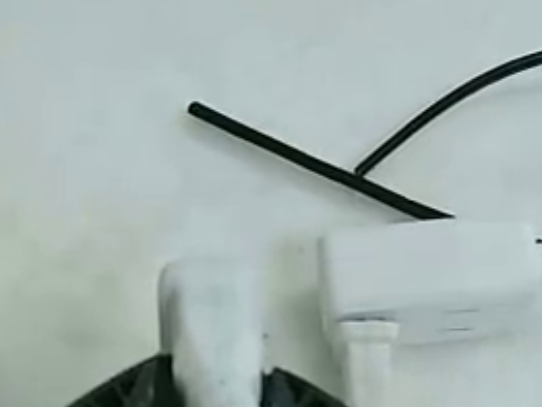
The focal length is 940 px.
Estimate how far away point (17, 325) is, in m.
0.242
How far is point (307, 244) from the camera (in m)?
0.250
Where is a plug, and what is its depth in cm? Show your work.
Location: (207, 319)
Endpoints: (174, 377), (261, 374)
Size in pixels = √((261 − 174)² + (377 − 374)²) = 87 px
Physical size ≈ 1.2 cm
Depth = focal length × physical size ÷ size in pixels = 940 × 1.2 ÷ 87 = 13.0 cm
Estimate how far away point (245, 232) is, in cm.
25.4
